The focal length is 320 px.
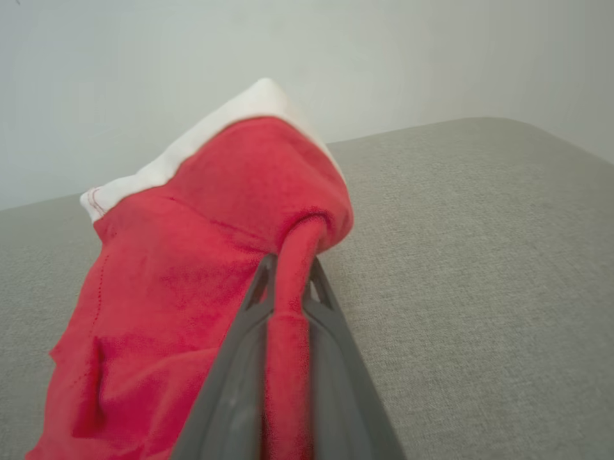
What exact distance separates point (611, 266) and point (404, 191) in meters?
0.157

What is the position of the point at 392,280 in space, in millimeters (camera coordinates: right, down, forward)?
(58, 34, 210)

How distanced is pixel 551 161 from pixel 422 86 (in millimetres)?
326

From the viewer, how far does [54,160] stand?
0.588 metres

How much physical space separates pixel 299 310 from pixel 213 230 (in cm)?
6.9

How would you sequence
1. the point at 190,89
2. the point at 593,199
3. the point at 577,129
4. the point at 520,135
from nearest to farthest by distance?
the point at 593,199
the point at 520,135
the point at 190,89
the point at 577,129

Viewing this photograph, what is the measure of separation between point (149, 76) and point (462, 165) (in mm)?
511

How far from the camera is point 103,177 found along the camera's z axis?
614 millimetres

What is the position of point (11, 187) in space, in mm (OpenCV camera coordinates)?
(-599, -88, 605)

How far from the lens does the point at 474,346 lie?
0.167 metres

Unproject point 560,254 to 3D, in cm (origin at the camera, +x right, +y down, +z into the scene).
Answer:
(17.3, 1.7, 21.1)

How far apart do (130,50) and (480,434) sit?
0.654 metres

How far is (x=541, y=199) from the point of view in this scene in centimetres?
26.4

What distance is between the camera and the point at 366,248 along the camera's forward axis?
0.237 m

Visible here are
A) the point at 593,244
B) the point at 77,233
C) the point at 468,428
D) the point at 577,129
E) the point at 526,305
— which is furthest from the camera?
the point at 577,129

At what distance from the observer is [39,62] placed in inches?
19.91

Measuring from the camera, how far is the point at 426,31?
537 mm

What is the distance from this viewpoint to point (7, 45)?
0.489m

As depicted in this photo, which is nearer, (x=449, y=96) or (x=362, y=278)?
(x=362, y=278)

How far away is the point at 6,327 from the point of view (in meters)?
0.219

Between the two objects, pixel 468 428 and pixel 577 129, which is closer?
pixel 468 428

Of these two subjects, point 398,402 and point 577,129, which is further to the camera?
point 577,129

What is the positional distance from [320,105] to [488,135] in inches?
11.66
